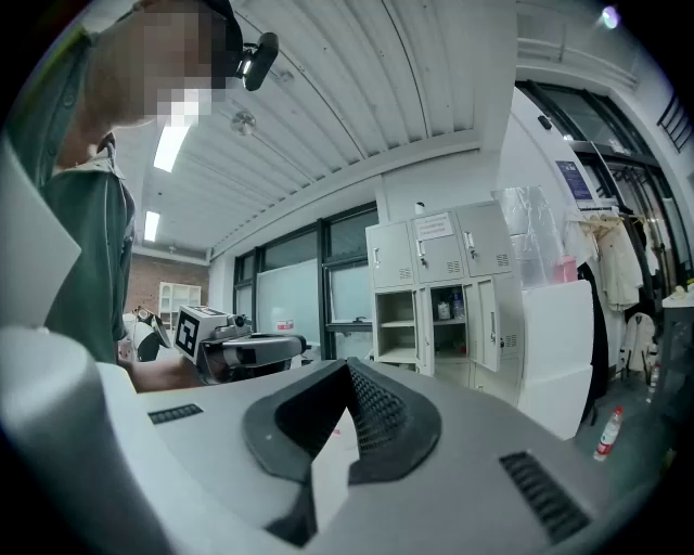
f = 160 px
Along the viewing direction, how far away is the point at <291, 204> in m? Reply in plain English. Depth: 2.09 m.
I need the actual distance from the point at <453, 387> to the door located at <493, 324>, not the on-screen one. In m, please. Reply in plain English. About 0.78 m.
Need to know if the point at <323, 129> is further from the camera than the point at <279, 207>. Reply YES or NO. NO
